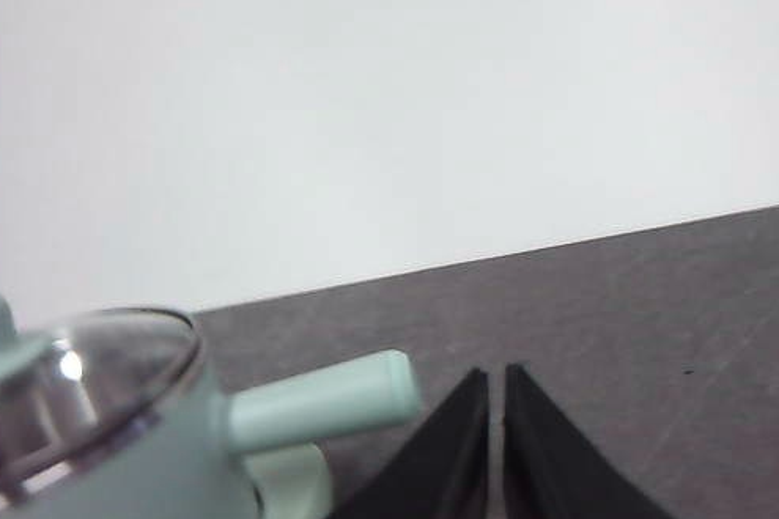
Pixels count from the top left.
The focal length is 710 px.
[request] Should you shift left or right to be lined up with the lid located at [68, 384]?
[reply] left
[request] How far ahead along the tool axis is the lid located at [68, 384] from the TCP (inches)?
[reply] 6.4
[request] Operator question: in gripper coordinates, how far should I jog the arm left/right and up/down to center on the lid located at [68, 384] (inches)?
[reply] left 7.4 and down 4.3
